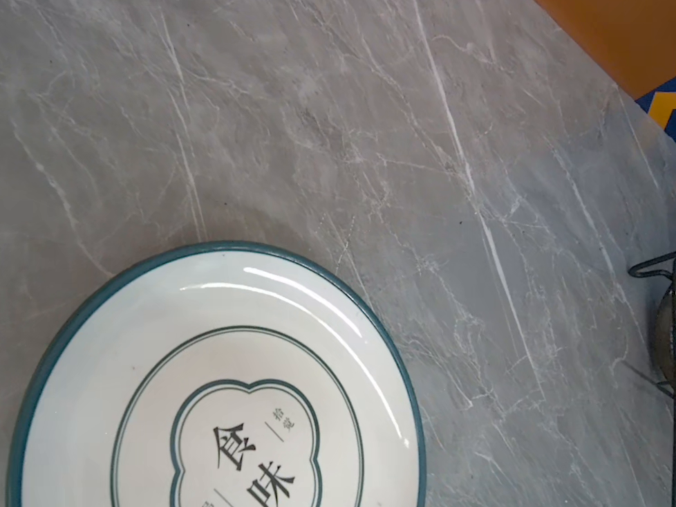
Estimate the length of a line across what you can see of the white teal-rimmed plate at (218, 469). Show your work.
Actual size ≈ 17.9 cm
Opposite edges: (7, 485), (425, 485)
Size in the image = 425 − 7 = 418 px
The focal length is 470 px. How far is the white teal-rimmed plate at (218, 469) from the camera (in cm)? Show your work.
Depth = focal length × actual size ÷ size in the image = 470 × 17.9 ÷ 418 = 20.1 cm
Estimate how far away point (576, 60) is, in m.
0.43
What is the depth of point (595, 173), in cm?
40.8
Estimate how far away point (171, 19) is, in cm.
26.9
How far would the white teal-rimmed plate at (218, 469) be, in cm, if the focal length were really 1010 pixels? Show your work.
Depth = focal length × actual size ÷ size in the image = 1010 × 17.9 ÷ 418 = 43.3 cm
